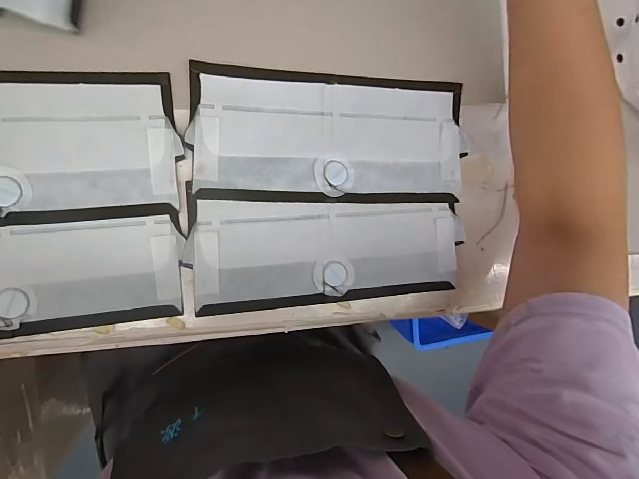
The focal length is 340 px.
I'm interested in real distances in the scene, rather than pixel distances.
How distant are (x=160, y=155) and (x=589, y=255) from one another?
13.06 inches

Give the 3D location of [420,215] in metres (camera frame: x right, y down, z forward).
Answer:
(0.090, -0.021, 0.312)

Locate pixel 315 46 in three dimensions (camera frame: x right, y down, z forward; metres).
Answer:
(-0.004, -0.161, 0.282)

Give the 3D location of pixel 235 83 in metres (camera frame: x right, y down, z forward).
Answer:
(-0.068, -0.126, 0.268)

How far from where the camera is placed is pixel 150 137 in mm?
250

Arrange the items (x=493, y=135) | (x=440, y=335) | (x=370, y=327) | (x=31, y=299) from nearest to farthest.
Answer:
(x=31, y=299) → (x=493, y=135) → (x=370, y=327) → (x=440, y=335)

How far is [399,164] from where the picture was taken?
305 millimetres

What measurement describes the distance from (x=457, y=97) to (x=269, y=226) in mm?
206

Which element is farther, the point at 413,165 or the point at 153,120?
the point at 413,165

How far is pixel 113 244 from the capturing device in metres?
0.25

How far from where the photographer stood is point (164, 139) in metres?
0.25

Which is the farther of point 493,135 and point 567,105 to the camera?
point 493,135

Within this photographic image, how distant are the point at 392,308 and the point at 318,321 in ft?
0.23

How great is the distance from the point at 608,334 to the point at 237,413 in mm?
270

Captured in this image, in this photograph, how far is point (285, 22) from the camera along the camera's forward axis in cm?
27.3

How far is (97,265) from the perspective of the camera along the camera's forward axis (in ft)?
0.80

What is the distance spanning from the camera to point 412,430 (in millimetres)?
247

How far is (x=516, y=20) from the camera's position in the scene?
25.1cm

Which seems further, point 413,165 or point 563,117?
point 413,165

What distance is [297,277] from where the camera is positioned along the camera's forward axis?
285mm

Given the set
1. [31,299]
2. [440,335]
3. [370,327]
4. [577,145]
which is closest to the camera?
[31,299]

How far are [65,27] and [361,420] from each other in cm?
34.5

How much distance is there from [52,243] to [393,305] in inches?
11.00
